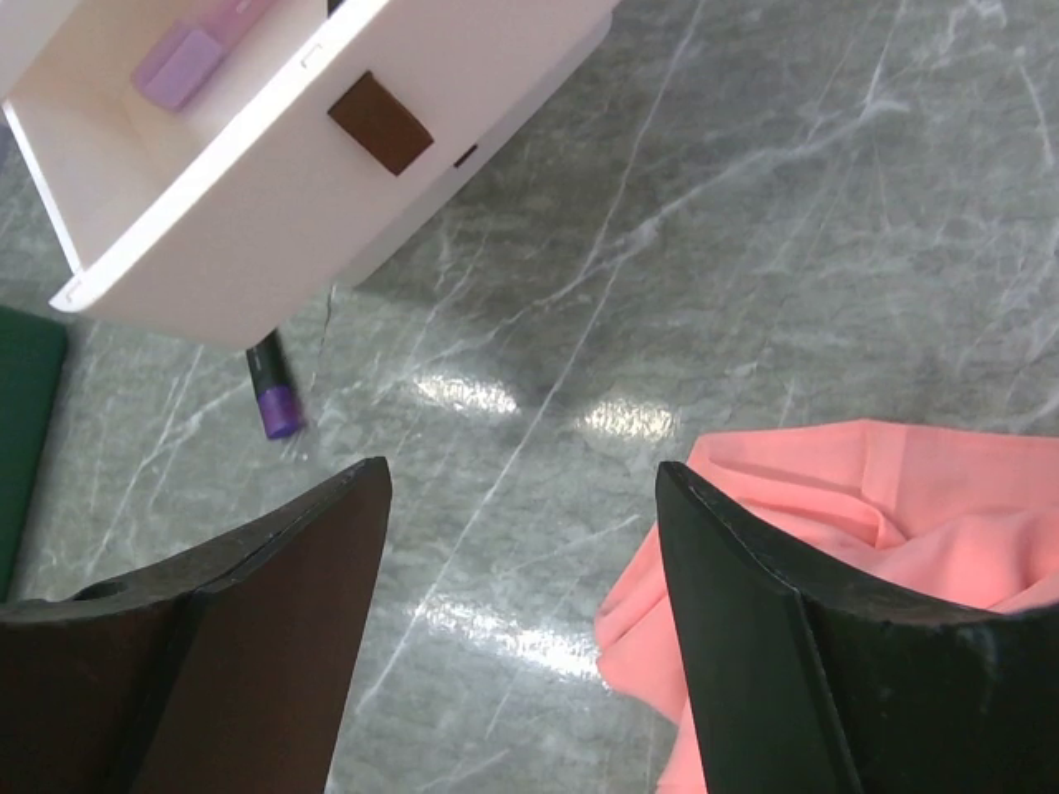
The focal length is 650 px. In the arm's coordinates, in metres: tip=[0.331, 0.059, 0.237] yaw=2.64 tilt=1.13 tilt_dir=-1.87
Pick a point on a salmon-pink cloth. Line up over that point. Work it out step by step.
Salmon-pink cloth: at (939, 511)
Going straight down, the gripper lands at: (705, 508)
Gap right in the image: about 0.109 m
Gap up in the image: about -0.004 m
Image right, in the arm's axes = (cos(yaw), sin(yaw)) = (cos(2.64), sin(2.64)) = (-0.877, 0.481)
Image up, in the arm's axes = (-sin(yaw), cos(yaw)) = (-0.481, -0.877)
Move = gap right * image right + gap up * image up = 0.109 * (-0.877, 0.481) + (-0.004) * (-0.481, -0.877) = (-0.094, 0.056) m
Target = tip + move = (0.331, 0.059) + (-0.094, 0.056) = (0.237, 0.115) m
Length of the move = sqrt((-0.094)^2 + 0.056^2) = 0.109 m
Lined up before moving (within 0.02 m)? 0.109 >= 0.02, so no
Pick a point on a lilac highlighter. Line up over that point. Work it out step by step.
Lilac highlighter: at (189, 53)
Going straight down, the gripper lands at: (705, 508)
Gap right in the image: about -0.199 m
Gap up in the image: about 0.213 m
Image right, in the arm's axes = (cos(yaw), sin(yaw)) = (cos(2.64), sin(2.64)) = (-0.877, 0.481)
Image up, in the arm's axes = (-sin(yaw), cos(yaw)) = (-0.481, -0.877)
Move = gap right * image right + gap up * image up = -0.199 * (-0.877, 0.481) + 0.213 * (-0.481, -0.877) = (0.072, -0.283) m
Target = tip + move = (0.331, 0.059) + (0.072, -0.283) = (0.403, -0.224) m
Length of the move = sqrt(0.072^2 + (-0.283)^2) = 0.292 m
Lined up before moving (within 0.02 m)? 0.292 >= 0.02, so no
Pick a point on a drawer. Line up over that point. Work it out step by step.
Drawer: at (207, 215)
Going straight down, the gripper lands at: (705, 508)
Gap right in the image: about -0.125 m
Gap up in the image: about 0.095 m
Image right, in the arm's axes = (cos(yaw), sin(yaw)) = (cos(2.64), sin(2.64)) = (-0.877, 0.481)
Image up, in the arm's axes = (-sin(yaw), cos(yaw)) = (-0.481, -0.877)
Move = gap right * image right + gap up * image up = -0.125 * (-0.877, 0.481) + 0.095 * (-0.481, -0.877) = (0.064, -0.143) m
Target = tip + move = (0.331, 0.059) + (0.064, -0.143) = (0.395, -0.084) m
Length of the move = sqrt(0.064^2 + (-0.143)^2) = 0.157 m
Lined up before moving (within 0.02 m)? 0.157 >= 0.02, so no
